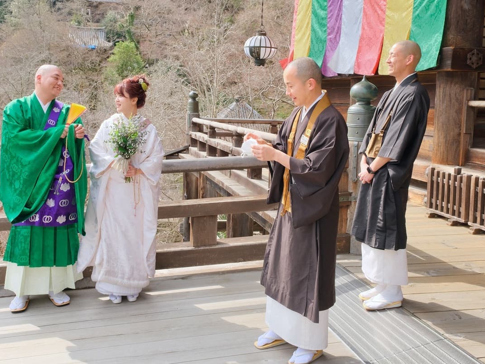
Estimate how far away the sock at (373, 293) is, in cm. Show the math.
Edge pixels: (359, 298), (384, 286)
Physical size ≈ 20.0 cm
Size in the image = √((384 - 359)² + (298 - 286)²) = 28 px
Focal length ≈ 530 px
Depth = focal length · physical size / size in the image = 530 · 20.0 / 28 = 378.6 cm
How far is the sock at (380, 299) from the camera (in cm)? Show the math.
Edge pixels: (363, 302), (402, 299)
Physical size ≈ 27.3 cm
Size in the image = √((402 - 363)² + (302 - 299)²) = 39 px
Depth = focal length · physical size / size in the image = 530 · 27.3 / 39 = 371.0 cm
